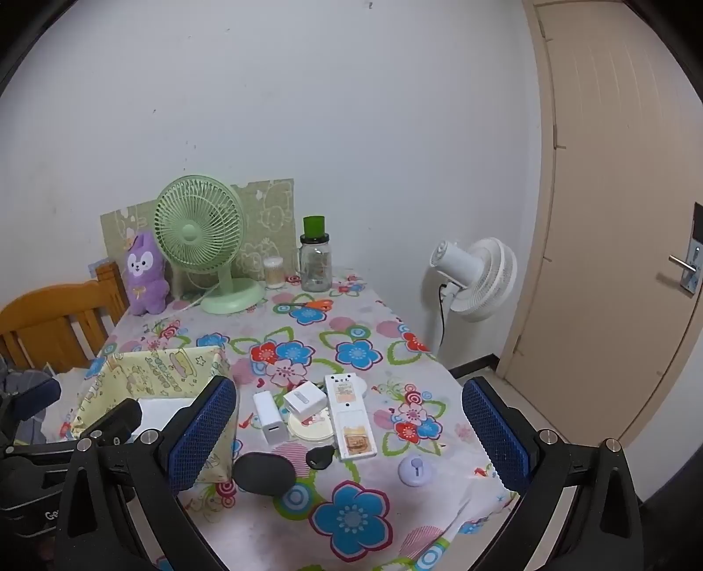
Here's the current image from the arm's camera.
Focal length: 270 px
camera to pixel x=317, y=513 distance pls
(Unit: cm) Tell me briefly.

That's 22 centimetres.

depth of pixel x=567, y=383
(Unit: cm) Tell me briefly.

91 centimetres.

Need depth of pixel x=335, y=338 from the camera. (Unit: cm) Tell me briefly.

It's 51 centimetres away.

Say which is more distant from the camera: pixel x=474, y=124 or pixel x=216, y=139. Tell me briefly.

My answer is pixel x=474, y=124.

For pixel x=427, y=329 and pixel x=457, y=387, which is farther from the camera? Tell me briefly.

That's pixel x=427, y=329.

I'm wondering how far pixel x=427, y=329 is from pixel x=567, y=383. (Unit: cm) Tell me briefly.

About 77 centimetres, straight-line.

